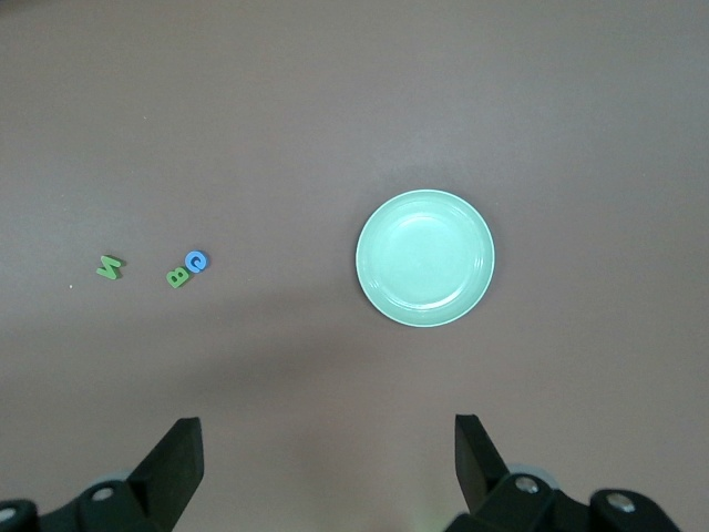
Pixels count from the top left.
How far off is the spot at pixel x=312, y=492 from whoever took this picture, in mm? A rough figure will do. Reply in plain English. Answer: 688 millimetres, roughly.
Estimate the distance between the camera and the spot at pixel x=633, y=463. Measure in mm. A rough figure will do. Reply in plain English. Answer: The depth is 675 millimetres.
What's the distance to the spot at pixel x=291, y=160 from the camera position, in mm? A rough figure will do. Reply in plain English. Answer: It's about 623 millimetres away.
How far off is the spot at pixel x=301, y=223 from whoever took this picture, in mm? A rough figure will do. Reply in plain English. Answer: That's 634 millimetres.
